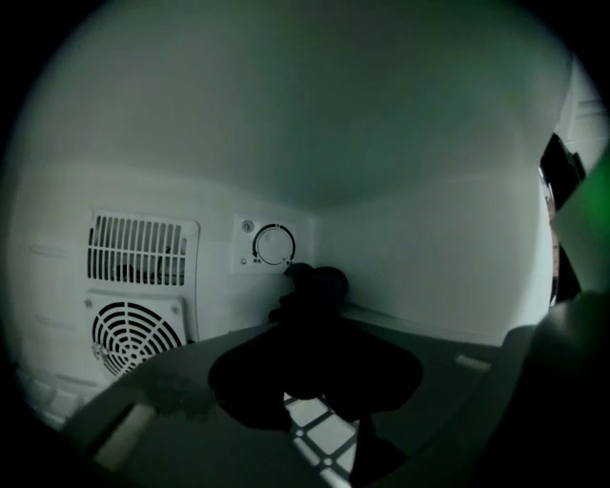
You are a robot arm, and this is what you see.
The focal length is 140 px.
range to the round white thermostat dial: 13.9 cm
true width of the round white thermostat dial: 3.6 cm
